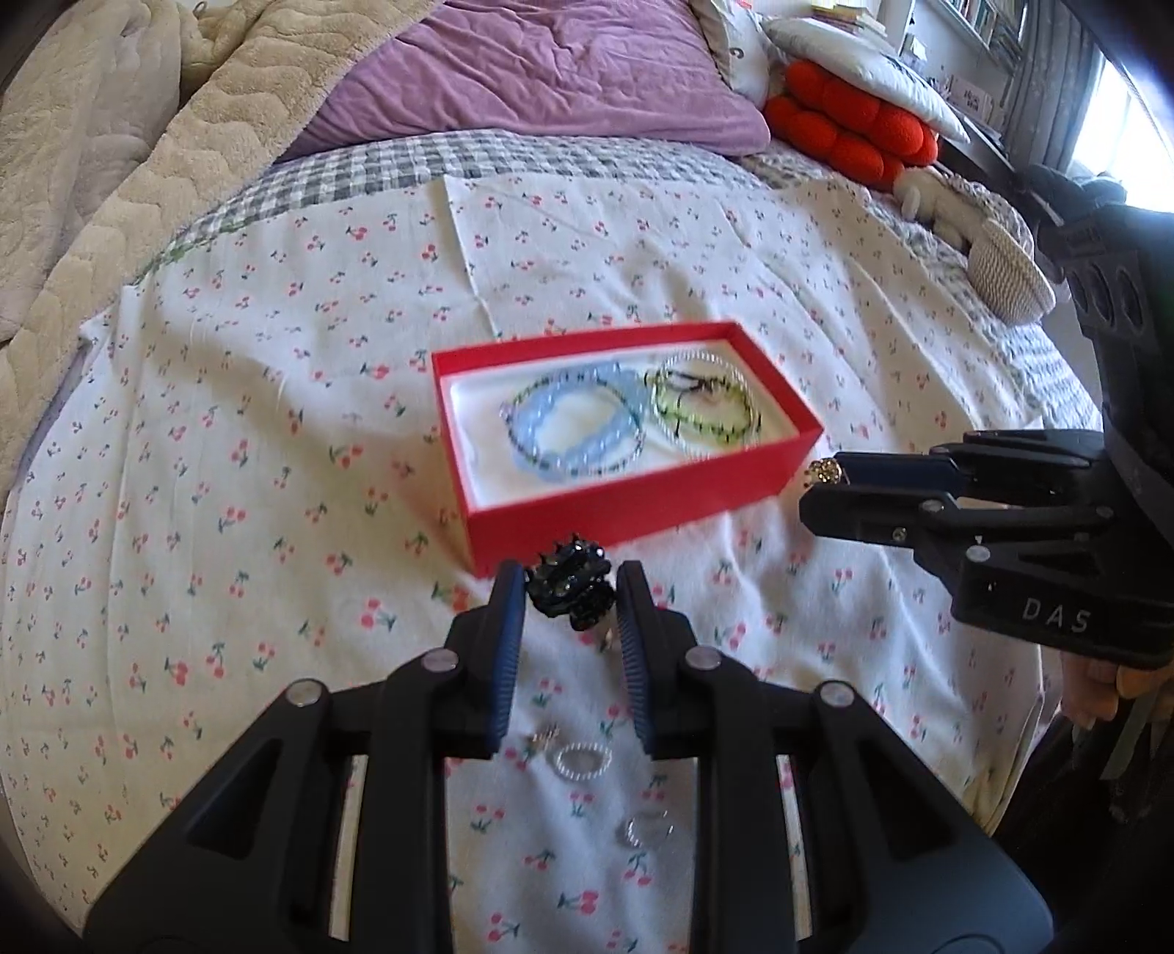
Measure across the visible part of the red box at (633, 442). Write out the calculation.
Physical size ~ 10.7 cm
Edge pixels: (606, 329), (655, 533)
Size in the image = sqrt((655 - 606)**2 + (533 - 329)**2) = 210 px
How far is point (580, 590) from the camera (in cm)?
11.6
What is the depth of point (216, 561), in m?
0.175
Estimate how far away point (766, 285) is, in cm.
35.7
